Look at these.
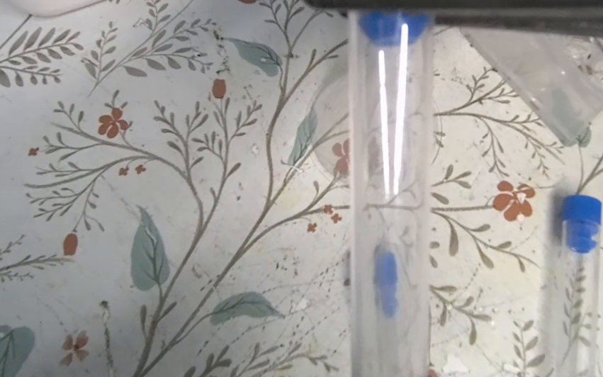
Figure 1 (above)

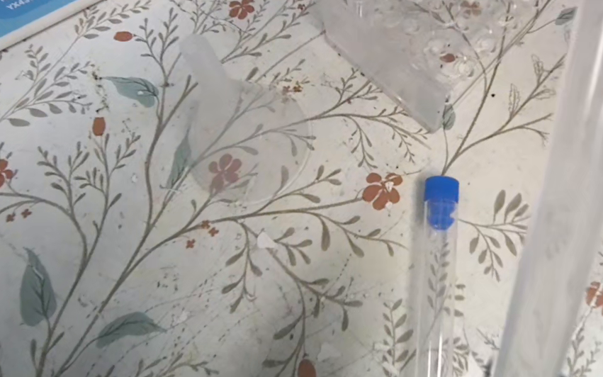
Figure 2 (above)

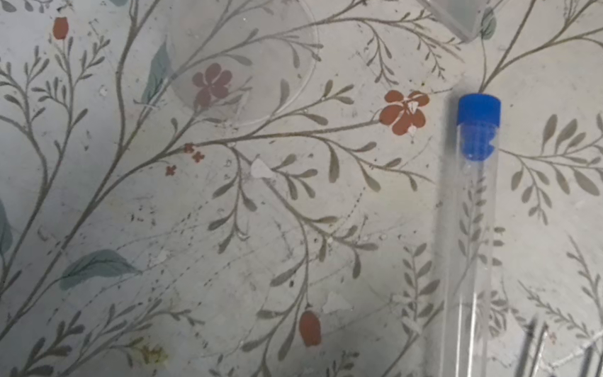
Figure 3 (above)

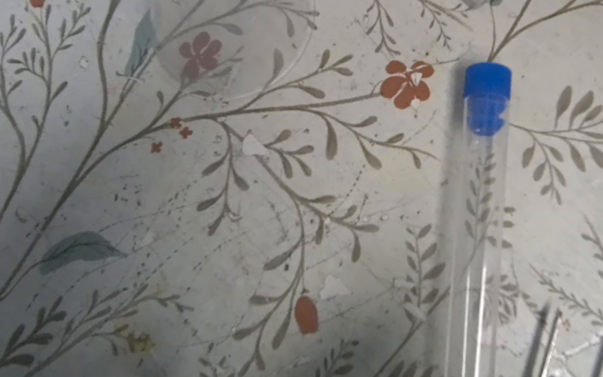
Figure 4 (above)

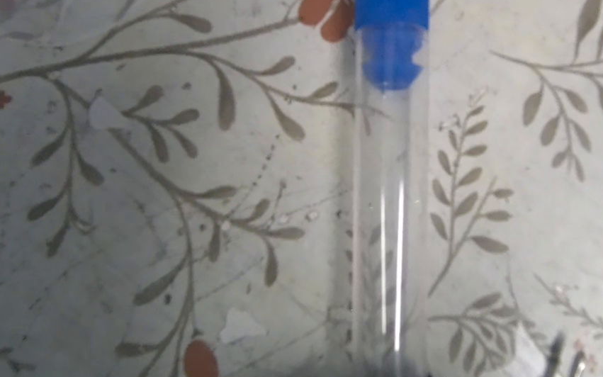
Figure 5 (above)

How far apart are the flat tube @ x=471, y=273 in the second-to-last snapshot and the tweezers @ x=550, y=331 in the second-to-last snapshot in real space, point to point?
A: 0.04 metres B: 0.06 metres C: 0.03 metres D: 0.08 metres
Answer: C: 0.03 metres
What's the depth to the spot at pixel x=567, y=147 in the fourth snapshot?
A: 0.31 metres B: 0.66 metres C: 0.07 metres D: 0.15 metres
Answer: D: 0.15 metres
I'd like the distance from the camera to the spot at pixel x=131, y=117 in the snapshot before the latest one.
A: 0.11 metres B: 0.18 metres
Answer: B: 0.18 metres
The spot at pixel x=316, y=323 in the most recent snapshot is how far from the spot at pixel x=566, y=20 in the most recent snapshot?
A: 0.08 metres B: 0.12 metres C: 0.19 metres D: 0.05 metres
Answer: A: 0.08 metres
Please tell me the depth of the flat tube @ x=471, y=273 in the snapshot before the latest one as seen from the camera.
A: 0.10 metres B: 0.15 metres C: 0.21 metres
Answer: B: 0.15 metres
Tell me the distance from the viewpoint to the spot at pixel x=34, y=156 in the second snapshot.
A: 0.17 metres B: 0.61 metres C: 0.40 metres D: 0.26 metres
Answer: D: 0.26 metres
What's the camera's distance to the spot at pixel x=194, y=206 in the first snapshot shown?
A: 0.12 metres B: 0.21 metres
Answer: B: 0.21 metres
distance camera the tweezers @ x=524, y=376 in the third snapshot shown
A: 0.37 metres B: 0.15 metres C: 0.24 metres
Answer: B: 0.15 metres
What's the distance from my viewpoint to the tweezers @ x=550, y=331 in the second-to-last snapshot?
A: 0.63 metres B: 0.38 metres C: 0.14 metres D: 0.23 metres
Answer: C: 0.14 metres
